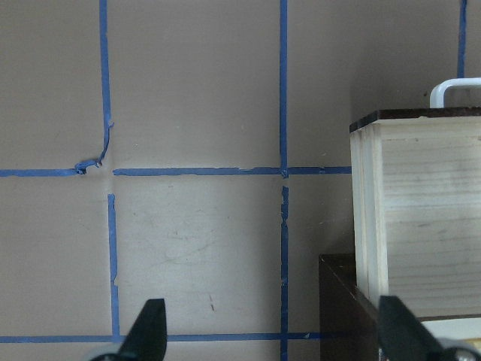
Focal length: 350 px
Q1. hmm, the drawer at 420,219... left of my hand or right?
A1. right

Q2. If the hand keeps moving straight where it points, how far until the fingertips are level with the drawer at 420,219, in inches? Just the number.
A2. 8.5

